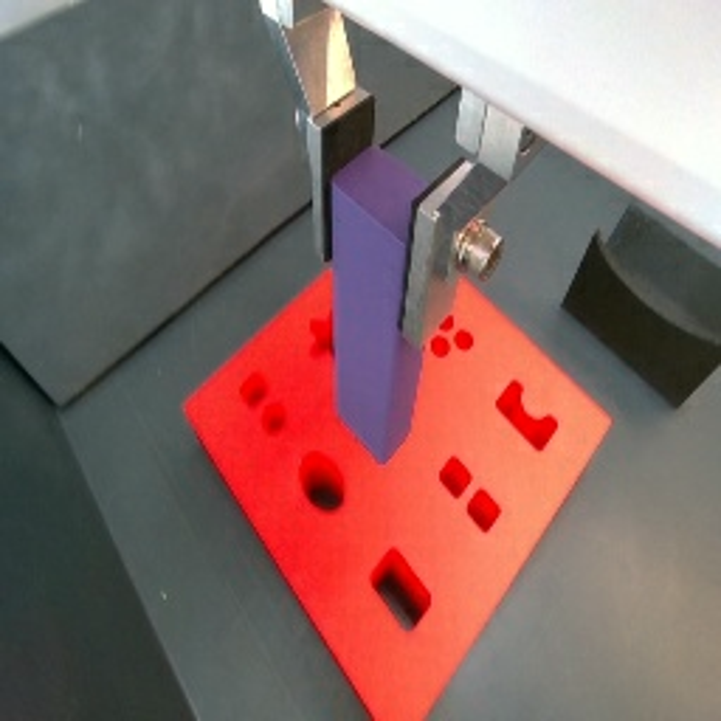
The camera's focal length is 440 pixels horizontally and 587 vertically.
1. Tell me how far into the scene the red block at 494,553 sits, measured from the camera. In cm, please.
Looks like 28.5 cm.
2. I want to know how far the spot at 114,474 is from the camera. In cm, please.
36.4 cm.
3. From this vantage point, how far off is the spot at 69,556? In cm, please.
I'd estimate 28.6 cm.
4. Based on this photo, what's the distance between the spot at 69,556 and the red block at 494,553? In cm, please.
Roughly 27.8 cm.
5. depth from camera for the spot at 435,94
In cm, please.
The depth is 54.9 cm.
